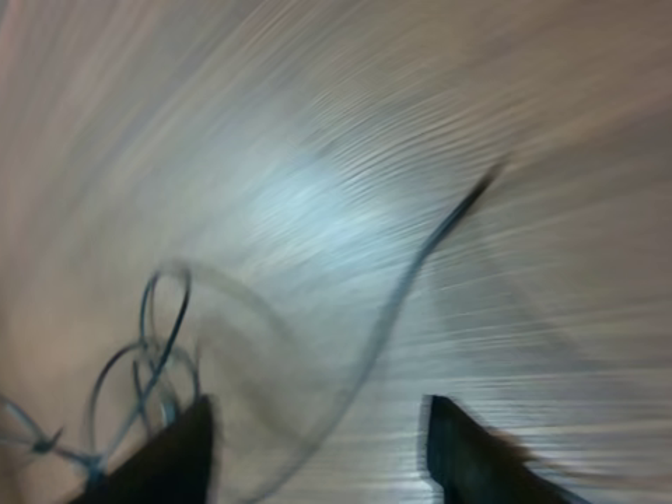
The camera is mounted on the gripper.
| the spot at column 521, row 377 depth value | 22 centimetres |
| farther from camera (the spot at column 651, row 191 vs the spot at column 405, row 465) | The spot at column 405, row 465 |
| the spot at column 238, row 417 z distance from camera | 36 centimetres |
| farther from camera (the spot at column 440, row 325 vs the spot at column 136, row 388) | The spot at column 136, row 388 |
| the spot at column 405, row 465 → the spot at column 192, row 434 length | 23 centimetres |
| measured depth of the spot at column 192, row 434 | 7 centimetres |
